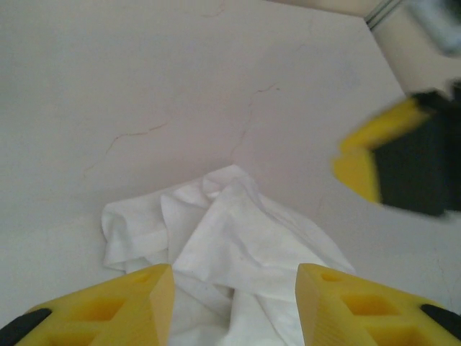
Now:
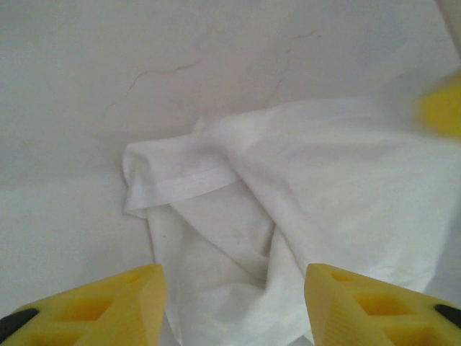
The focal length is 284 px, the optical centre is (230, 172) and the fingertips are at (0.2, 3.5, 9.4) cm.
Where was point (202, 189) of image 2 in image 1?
[174, 241]
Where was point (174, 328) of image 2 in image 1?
out of view
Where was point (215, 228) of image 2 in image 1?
[185, 277]
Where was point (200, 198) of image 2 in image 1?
[172, 250]
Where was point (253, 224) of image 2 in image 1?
[219, 270]
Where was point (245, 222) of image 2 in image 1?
[212, 270]
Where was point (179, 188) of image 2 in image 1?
[153, 241]
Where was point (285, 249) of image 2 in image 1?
[247, 291]
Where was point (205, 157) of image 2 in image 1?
[176, 212]
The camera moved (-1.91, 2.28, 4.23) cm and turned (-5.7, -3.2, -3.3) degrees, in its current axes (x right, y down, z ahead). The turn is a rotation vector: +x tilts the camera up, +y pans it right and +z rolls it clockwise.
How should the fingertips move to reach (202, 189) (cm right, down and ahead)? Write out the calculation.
Match in image 1: (174, 241)
Lens distortion: small
Corrected for the turn = (174, 241) rotated by (5.7, 3.2, 3.3) degrees = (188, 208)
Parallax in y = 208 - 189 = 19 px
Pixels from centre = 208 - 172 = 36 px
Depth = (focal length * move down - pixels from centre * move ahead) / parallax = (284 * 2.28 - 36 * 4.23) / 19 = (647.52 - 152.28) / 19 = 495.24 / 19 = 26.1 cm
Right of the camera = (x - centre x) * depth / focal length = (202 - 230) * 26.1 / 284 = -2.6 cm
Down from the camera = (y - centre y) * depth / focal length = (189 - 172) * 26.1 / 284 = 1.6 cm
From the fingertips = (right, down, depth) - fingertips = (-2.6, 1.6, 26.1) - (0.2, 3.5, 9.4) = (-2.8, -1.9, 16.7) cm
Between the fingers? no
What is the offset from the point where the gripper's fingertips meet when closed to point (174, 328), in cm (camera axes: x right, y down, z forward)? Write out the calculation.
Match in image 1: out of view, so can't triangulate
Depth by eye: about 24.8 cm
Right of the camera = (x - centre x) * depth / focal length = (174 - 230) * 24.8 / 284 = -4.9 cm
Down from the camera = (y - centre y) * depth / focal length = (328 - 172) * 24.8 / 284 = 13.6 cm
From the fingertips = (right, down, depth) - fingertips = (-4.9, 13.6, 24.8) - (0.2, 3.5, 9.4) = (-5.1, 10.1, 15.4) cm
Between the fingers? no
